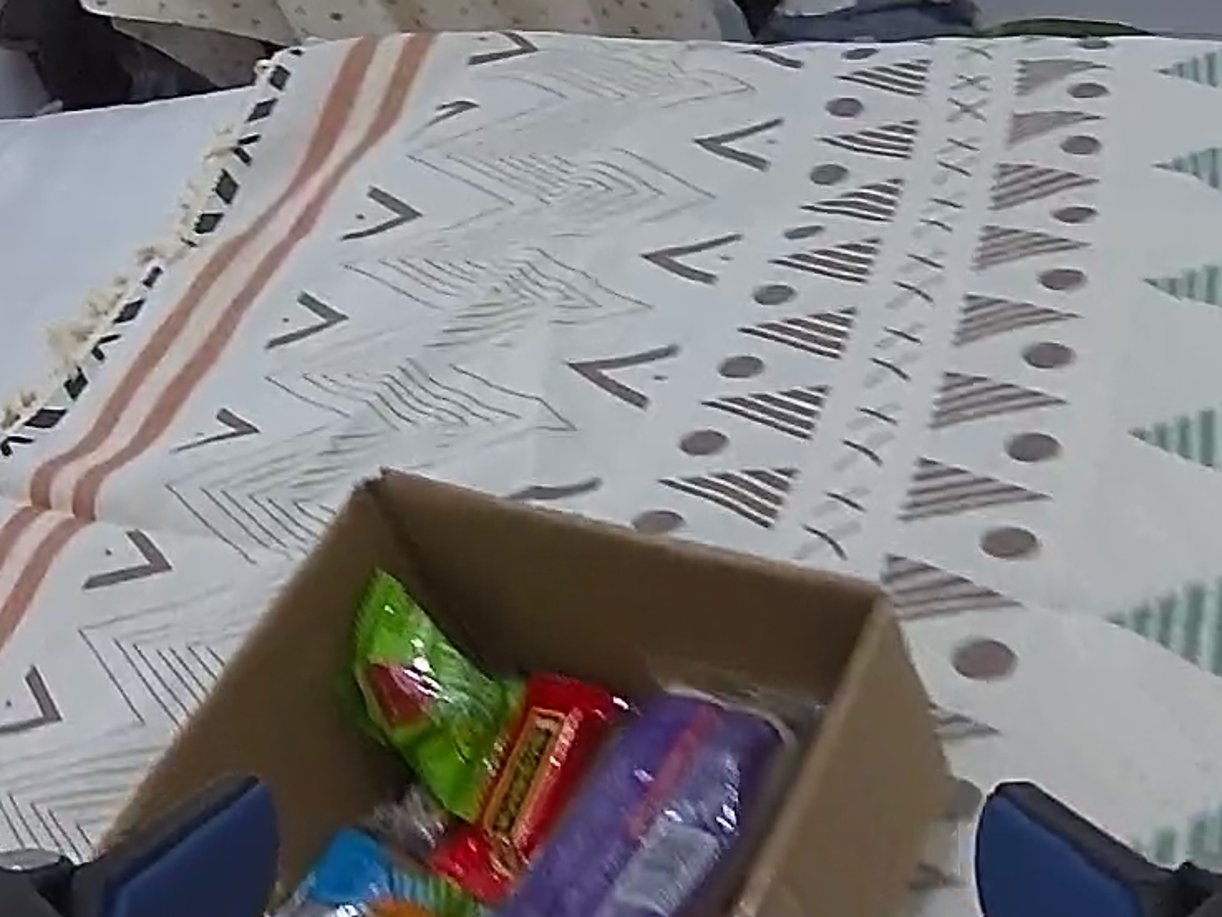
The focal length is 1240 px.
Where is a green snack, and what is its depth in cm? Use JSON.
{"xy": [436, 708], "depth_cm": 32.9}
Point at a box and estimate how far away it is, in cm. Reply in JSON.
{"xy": [528, 589], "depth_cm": 33.2}
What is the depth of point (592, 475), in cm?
46.5
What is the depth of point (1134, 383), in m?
0.418
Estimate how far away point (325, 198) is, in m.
0.694
